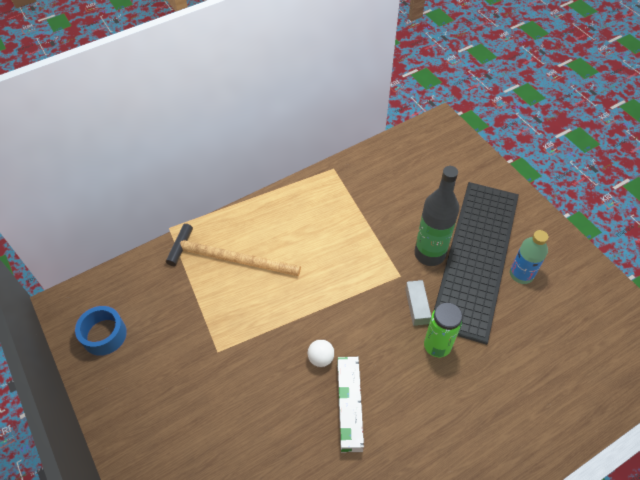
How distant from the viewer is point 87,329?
1.361 meters

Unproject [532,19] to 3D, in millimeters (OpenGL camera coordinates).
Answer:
(1122, 1164, -3230)

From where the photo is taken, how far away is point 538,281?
4.691 ft

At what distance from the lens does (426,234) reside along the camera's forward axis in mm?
1366

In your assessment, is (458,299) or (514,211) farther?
(514,211)

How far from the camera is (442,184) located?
125.1 centimetres

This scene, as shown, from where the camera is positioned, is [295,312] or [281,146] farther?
[281,146]

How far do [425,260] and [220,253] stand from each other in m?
0.486

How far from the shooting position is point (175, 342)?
1.353m

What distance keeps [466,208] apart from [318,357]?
1.813 feet

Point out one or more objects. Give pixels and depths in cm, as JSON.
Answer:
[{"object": "hammer", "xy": [224, 254], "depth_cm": 145.3}, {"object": "box", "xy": [350, 405], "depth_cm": 123.4}]

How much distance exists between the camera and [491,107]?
9.407 feet

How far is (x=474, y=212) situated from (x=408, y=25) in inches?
78.59

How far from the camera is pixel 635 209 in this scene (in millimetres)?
2526

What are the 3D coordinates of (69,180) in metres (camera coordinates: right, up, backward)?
(-0.651, 0.155, -1.590)

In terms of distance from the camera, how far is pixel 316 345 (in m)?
1.286

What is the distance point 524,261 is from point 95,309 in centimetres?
95.5

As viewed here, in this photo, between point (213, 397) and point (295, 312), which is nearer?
point (213, 397)
